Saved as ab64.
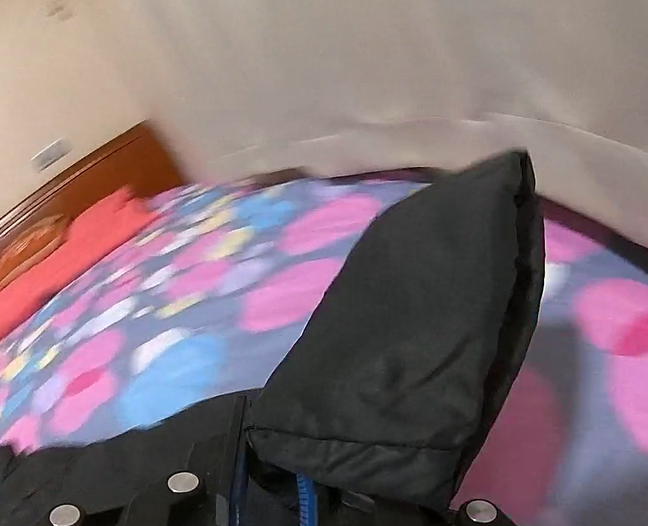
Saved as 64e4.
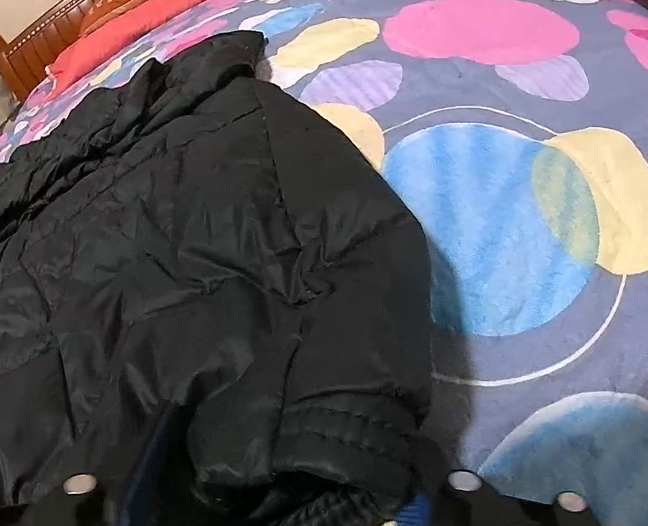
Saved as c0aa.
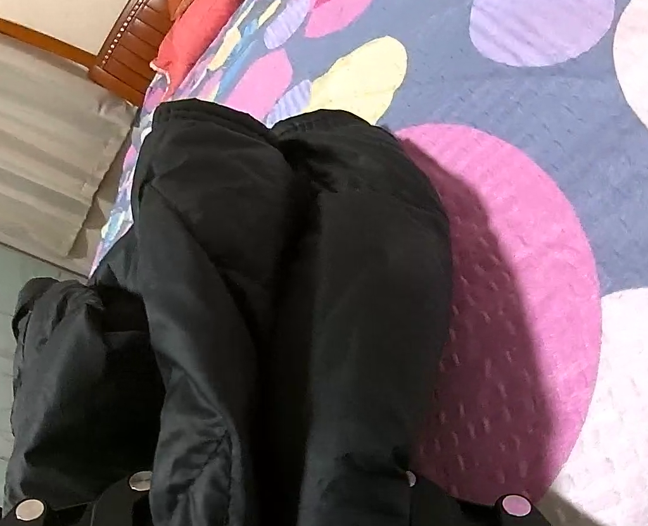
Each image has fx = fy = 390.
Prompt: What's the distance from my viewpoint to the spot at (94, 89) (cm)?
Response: 144.9 centimeters

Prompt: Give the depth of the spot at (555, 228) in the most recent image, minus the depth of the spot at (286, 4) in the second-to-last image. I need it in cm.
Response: -41.5 centimeters

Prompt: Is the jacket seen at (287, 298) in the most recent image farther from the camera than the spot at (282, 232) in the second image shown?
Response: No

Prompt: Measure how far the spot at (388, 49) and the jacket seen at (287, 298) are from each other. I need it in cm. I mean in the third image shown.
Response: 17.6 centimeters

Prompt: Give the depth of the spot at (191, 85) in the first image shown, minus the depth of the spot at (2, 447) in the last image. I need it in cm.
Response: -55.6 centimeters

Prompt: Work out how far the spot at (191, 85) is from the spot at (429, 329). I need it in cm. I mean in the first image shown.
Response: 90.8 centimeters

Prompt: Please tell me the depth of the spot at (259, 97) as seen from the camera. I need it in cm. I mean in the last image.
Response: 33.2 centimeters

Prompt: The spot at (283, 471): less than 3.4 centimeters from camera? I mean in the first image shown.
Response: No

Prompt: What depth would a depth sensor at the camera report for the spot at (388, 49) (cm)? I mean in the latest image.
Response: 19.8 centimeters

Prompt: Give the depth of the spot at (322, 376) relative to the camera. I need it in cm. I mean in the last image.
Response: 8.0 centimeters

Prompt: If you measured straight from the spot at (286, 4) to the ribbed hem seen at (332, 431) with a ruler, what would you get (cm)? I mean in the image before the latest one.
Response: 62.3 centimeters

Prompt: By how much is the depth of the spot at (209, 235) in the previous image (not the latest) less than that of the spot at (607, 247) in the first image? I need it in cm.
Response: 12.1 centimeters

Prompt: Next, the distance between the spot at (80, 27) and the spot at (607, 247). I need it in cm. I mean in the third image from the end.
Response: 211.4 centimeters

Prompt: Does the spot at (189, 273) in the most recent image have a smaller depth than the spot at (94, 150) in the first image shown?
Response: Yes

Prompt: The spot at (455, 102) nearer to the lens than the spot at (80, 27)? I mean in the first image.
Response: Yes

